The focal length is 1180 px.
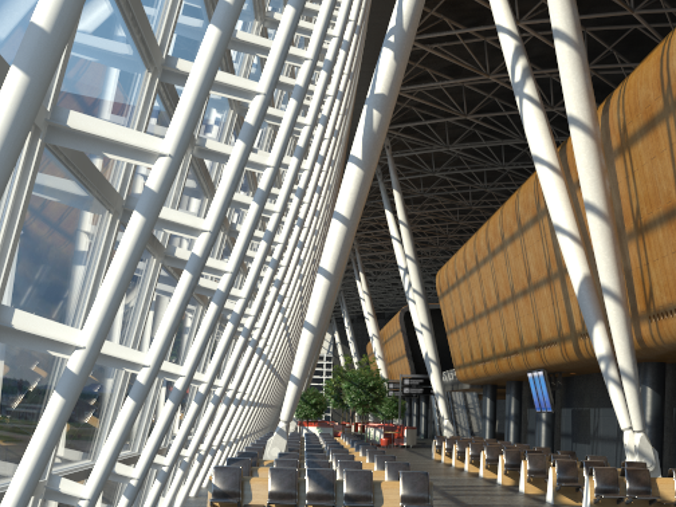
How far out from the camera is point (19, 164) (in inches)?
253

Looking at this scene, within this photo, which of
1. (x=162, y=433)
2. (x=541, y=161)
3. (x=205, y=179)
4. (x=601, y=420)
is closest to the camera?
(x=162, y=433)

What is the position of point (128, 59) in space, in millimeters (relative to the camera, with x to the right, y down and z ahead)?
(-1463, -1330, 8419)

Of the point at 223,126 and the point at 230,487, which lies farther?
the point at 230,487

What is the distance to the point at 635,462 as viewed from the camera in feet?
76.2

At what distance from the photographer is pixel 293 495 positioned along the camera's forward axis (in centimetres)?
1664

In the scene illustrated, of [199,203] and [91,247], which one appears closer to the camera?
[91,247]

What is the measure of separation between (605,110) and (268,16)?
1137 centimetres

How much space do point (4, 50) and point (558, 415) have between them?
36419 mm

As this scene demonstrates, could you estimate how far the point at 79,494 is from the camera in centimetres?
888

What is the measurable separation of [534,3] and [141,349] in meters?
37.8

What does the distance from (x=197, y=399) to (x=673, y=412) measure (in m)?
16.9

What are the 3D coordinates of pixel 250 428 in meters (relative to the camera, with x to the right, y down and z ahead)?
(-2.66, 5.30, 35.60)

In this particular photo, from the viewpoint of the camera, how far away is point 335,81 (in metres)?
17.6

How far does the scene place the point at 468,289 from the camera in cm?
4509

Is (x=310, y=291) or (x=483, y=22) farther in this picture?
(x=483, y=22)

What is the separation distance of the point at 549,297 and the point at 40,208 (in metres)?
26.1

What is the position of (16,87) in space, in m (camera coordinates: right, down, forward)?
(-0.99, -0.51, 3.71)

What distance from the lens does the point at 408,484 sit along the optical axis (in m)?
16.8

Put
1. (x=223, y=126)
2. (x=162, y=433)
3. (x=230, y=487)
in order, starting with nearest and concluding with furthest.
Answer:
1. (x=162, y=433)
2. (x=223, y=126)
3. (x=230, y=487)

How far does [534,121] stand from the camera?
27739mm

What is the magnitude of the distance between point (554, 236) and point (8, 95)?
27.3 metres

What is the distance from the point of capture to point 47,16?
12.3 feet
